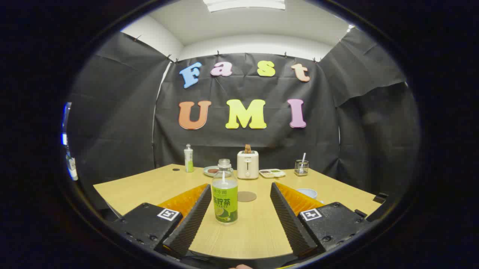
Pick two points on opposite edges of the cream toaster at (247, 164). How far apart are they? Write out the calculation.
True span ≈ 11.1 cm
Opposite edges: (237, 164), (258, 164)
Span in the image = 258 - 237 = 21 px
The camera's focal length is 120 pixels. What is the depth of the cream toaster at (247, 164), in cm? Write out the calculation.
Distance = focal length × true span / span in the image = 120 × 11.1 / 21 = 63.4 cm
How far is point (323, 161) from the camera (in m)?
0.888
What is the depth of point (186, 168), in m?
0.688
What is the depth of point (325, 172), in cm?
86.3
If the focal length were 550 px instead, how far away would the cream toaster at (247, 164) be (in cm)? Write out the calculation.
Distance = focal length × true span / span in the image = 550 × 11.1 / 21 = 290.7 cm
